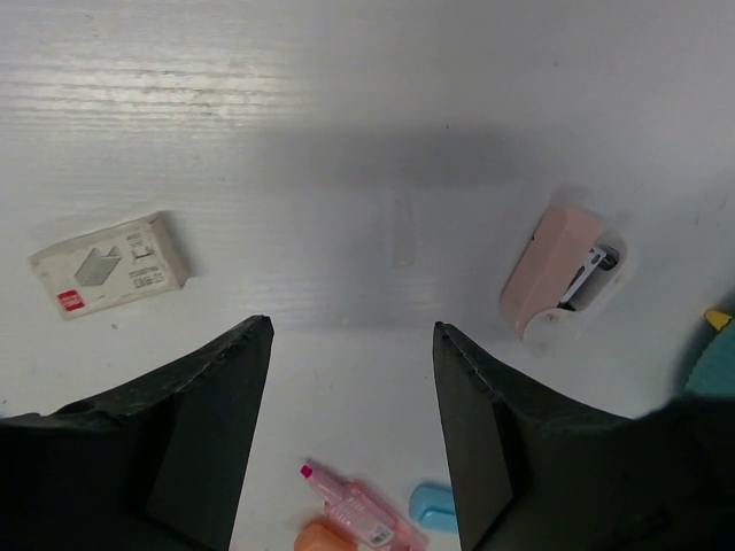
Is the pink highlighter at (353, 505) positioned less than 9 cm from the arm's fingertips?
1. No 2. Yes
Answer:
1
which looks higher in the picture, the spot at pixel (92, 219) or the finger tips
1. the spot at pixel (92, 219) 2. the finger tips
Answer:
1
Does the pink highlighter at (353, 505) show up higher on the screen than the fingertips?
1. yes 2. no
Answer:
2
